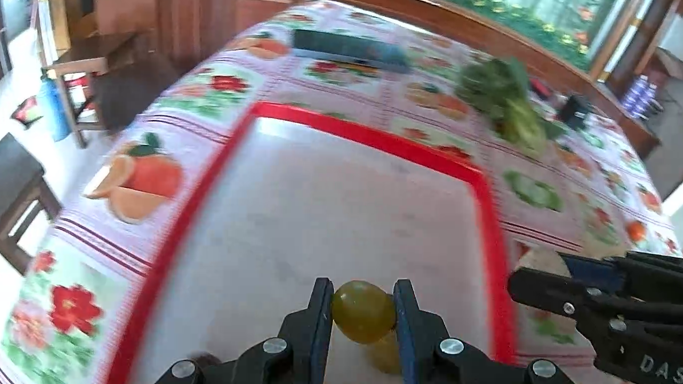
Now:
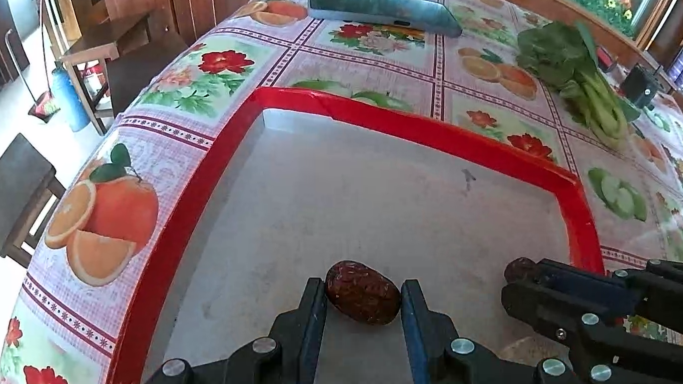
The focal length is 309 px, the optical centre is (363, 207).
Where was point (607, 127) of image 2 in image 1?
[526, 141]
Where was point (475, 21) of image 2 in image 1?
[424, 60]
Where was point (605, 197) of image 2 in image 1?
[518, 191]
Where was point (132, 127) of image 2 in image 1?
[159, 122]
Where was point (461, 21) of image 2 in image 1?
[411, 60]
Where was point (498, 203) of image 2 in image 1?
[421, 187]
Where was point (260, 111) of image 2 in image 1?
[258, 119]
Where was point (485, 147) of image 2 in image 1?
[410, 147]
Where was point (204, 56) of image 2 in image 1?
[213, 77]
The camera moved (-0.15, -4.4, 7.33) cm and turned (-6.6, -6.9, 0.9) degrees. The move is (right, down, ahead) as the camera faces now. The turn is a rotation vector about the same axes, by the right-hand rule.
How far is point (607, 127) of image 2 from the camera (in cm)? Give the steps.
Same point in image 1: (526, 141)
Lens distortion: too large to triangulate
Depth by eye ≈ 22.1 cm
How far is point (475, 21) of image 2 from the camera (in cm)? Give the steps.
Same point in image 1: (424, 60)
Lens distortion: too large to triangulate
Depth by eye ≈ 32.5 cm
